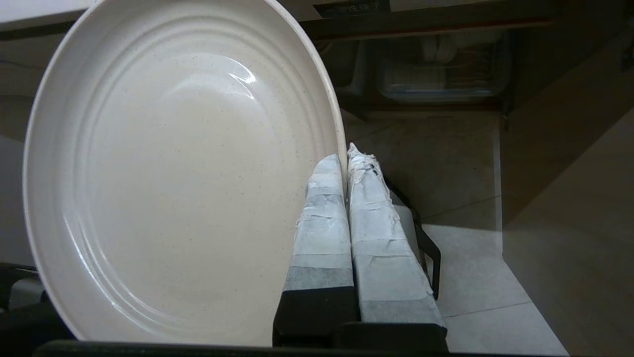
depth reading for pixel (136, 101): 181 mm
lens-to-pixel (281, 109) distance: 159 mm
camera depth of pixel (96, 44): 170 mm
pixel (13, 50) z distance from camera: 386 mm
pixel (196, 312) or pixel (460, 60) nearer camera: pixel (196, 312)
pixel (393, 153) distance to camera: 1115 mm
